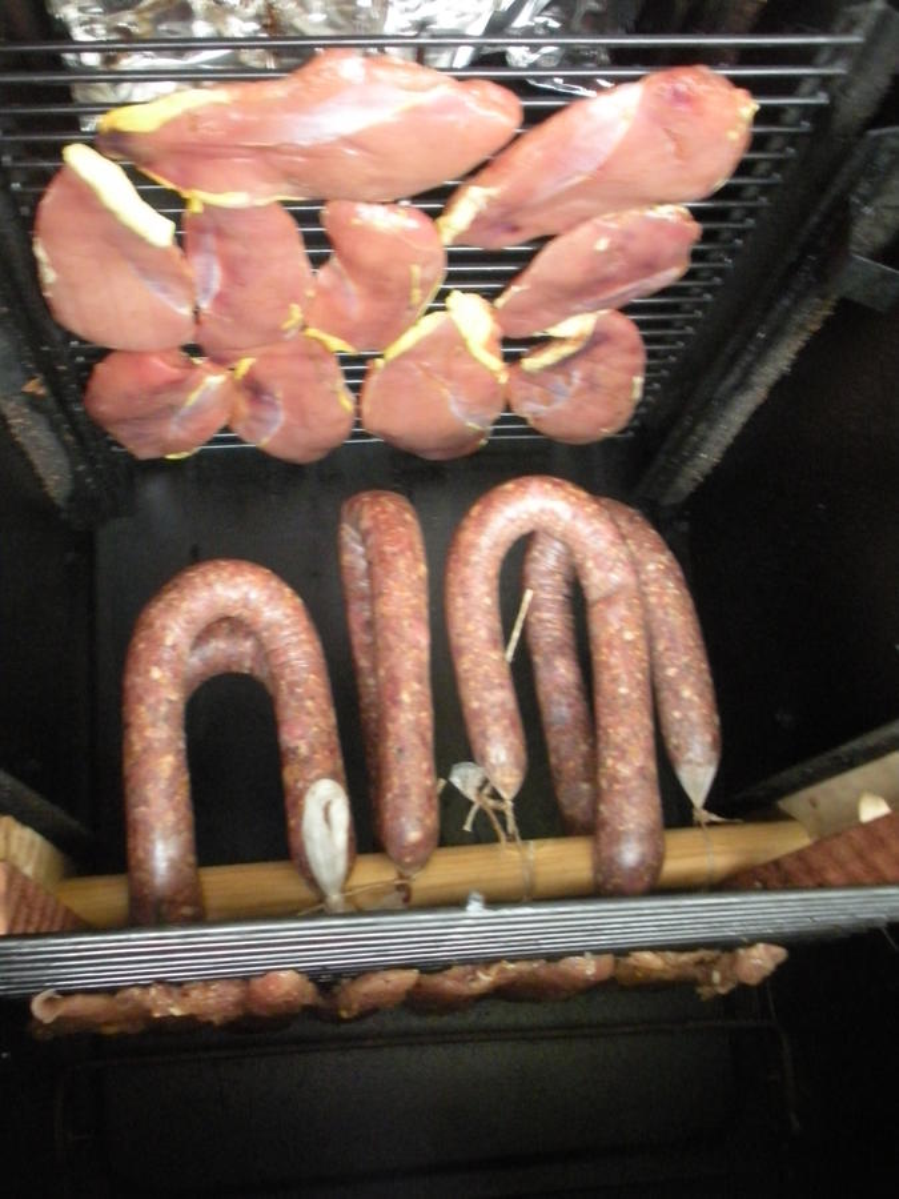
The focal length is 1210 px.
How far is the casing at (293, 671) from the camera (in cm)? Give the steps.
Endpoints: (170, 580), (201, 915)
Actual size ≈ 19.5 cm
Apparent size = √((201 − 170)² + (915 − 580)²) = 336 px
Distance = focal length × actual size / apparent size = 1210 × 19.5 / 336 = 70.2 cm
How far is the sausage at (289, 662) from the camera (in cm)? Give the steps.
Endpoints: (173, 579), (203, 917)
Actual size ≈ 19.6 cm
Apparent size = √((203 − 173)² + (917 − 579)²) = 339 px
Distance = focal length × actual size / apparent size = 1210 × 19.6 / 339 = 70.0 cm
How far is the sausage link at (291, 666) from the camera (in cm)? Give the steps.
Endpoints: (180, 574), (202, 916)
Actual size ≈ 19.9 cm
Apparent size = √((202 − 180)² + (916 − 574)²) = 343 px
Distance = focal length × actual size / apparent size = 1210 × 19.9 / 343 = 70.2 cm
